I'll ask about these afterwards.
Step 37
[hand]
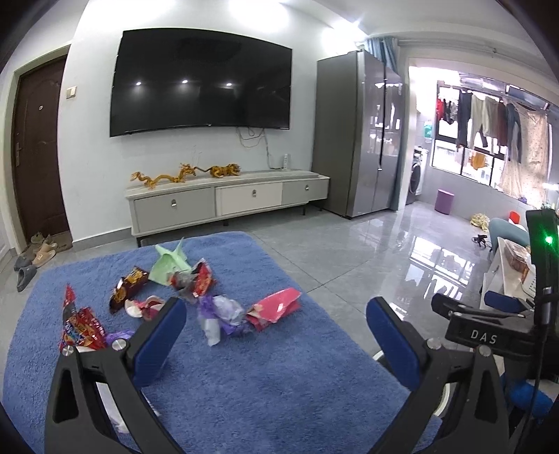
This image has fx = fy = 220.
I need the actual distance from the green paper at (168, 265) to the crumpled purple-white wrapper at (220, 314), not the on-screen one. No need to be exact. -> 16 centimetres
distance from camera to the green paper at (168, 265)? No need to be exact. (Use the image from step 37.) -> 34 centimetres
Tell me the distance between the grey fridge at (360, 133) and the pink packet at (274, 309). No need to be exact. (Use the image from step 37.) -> 194 centimetres
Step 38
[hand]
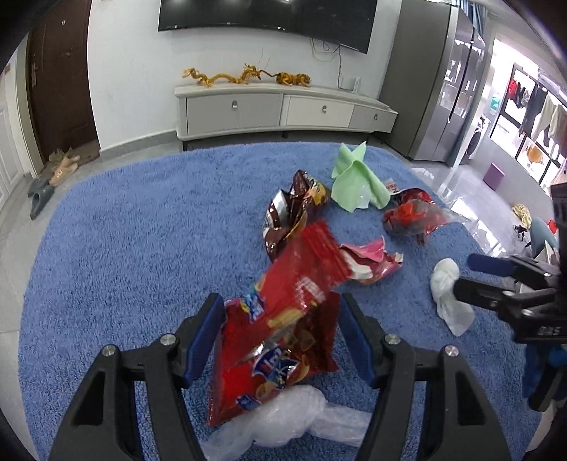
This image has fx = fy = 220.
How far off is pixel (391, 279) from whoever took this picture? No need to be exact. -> 18 centimetres
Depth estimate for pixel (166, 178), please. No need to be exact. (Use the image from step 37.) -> 139 centimetres
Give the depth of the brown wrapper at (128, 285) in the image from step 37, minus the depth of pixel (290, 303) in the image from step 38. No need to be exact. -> 20 centimetres
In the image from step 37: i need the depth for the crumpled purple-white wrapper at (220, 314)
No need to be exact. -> 24 centimetres
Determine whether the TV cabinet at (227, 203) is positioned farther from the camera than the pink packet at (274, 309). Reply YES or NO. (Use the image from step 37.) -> YES
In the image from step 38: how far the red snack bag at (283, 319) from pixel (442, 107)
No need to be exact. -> 223 centimetres
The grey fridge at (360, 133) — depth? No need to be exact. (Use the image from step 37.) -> 171 centimetres
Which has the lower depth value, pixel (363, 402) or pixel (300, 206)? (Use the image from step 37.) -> pixel (363, 402)
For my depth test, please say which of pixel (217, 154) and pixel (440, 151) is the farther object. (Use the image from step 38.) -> pixel (440, 151)
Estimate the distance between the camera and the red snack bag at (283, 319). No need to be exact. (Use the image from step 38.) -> 8 centimetres
